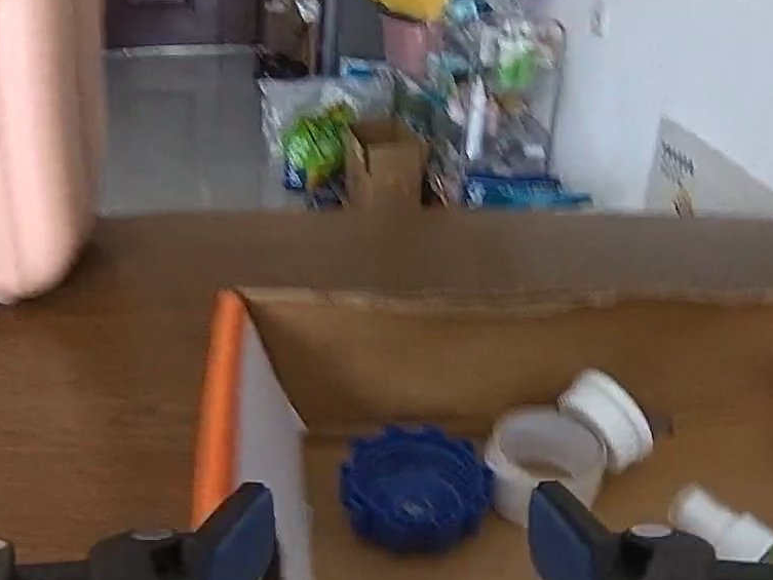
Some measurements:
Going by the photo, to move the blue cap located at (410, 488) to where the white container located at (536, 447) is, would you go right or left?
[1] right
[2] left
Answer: [1]
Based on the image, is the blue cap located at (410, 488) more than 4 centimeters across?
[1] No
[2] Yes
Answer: [2]
